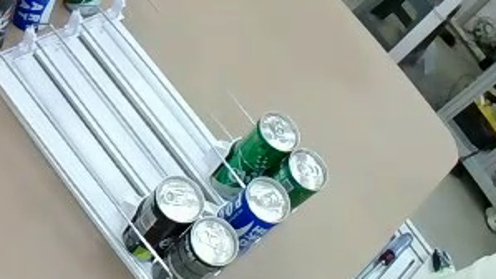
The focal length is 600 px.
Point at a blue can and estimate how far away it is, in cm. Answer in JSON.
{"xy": [261, 205], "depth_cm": 60.4}
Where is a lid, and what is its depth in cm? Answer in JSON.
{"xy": [179, 200], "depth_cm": 58.7}
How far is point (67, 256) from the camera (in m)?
0.650
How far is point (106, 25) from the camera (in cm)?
79.9
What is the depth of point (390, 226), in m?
0.873
